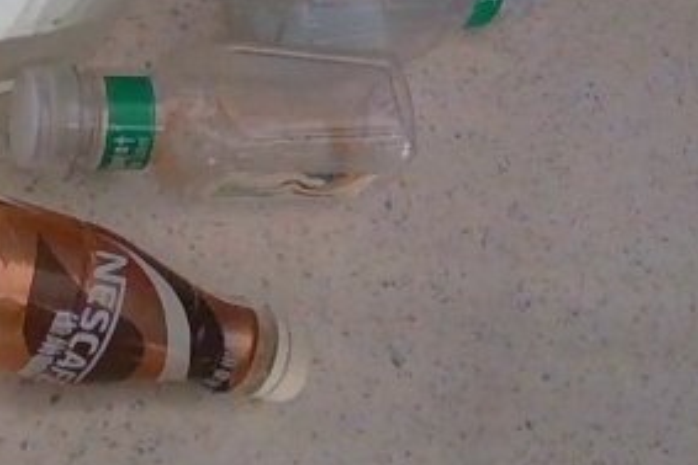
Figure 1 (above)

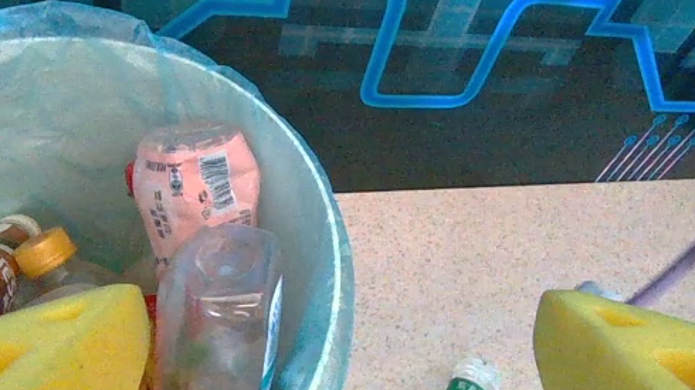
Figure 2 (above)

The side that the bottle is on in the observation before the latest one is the left.
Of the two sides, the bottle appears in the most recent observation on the left.
